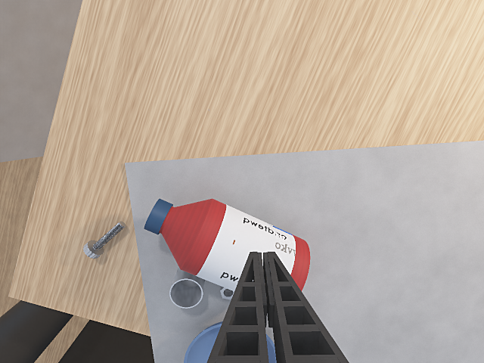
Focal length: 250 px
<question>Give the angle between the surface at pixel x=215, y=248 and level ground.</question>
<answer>14°.</answer>
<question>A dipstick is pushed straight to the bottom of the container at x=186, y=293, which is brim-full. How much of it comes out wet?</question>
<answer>32 mm.</answer>
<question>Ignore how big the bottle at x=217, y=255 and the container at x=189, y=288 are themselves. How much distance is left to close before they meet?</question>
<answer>10 mm.</answer>
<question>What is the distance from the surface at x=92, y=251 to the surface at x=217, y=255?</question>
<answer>140 mm.</answer>
